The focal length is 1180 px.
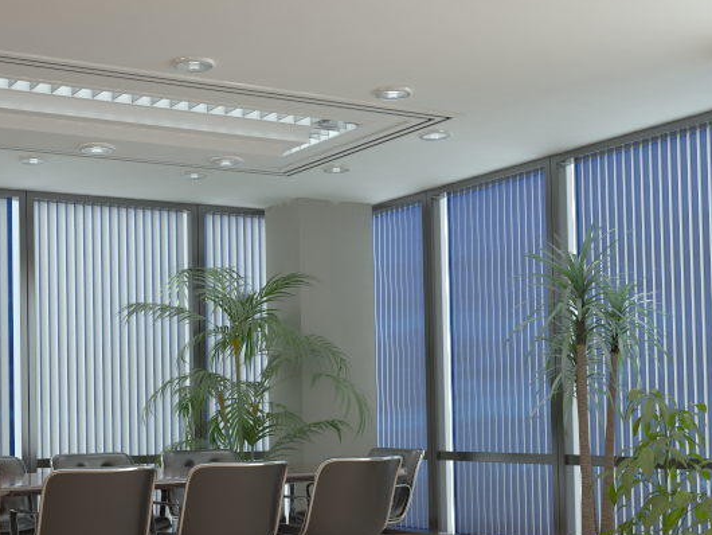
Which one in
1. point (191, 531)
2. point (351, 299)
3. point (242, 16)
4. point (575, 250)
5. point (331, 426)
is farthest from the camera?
point (351, 299)

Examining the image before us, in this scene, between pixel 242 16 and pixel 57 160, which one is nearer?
pixel 242 16

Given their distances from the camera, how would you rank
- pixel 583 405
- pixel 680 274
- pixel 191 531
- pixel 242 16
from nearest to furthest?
pixel 242 16, pixel 191 531, pixel 583 405, pixel 680 274

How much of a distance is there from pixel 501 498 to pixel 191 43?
16.6ft

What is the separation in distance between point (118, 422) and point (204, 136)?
346 centimetres

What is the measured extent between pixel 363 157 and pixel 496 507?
307 cm

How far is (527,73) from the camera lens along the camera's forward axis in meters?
7.02

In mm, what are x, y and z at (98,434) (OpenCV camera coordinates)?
(-2231, 1447, 10069)

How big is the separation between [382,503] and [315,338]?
3.17 meters

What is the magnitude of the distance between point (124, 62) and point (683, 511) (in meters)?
4.13

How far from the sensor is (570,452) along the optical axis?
8972 mm

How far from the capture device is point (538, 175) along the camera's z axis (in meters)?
9.59

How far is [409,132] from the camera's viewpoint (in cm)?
831

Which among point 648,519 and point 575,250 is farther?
point 575,250

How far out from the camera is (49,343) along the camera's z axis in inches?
392

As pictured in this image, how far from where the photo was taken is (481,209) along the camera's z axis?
10.1m

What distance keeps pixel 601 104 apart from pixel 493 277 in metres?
2.45

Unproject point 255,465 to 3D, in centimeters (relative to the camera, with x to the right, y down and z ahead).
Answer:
(-56, 111, 659)

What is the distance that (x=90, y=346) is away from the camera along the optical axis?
10141 mm

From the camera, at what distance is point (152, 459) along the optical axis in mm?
10248

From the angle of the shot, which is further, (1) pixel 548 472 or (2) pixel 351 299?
(2) pixel 351 299

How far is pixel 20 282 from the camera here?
974 centimetres

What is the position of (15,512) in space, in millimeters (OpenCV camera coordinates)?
(-1914, 1375, 6446)
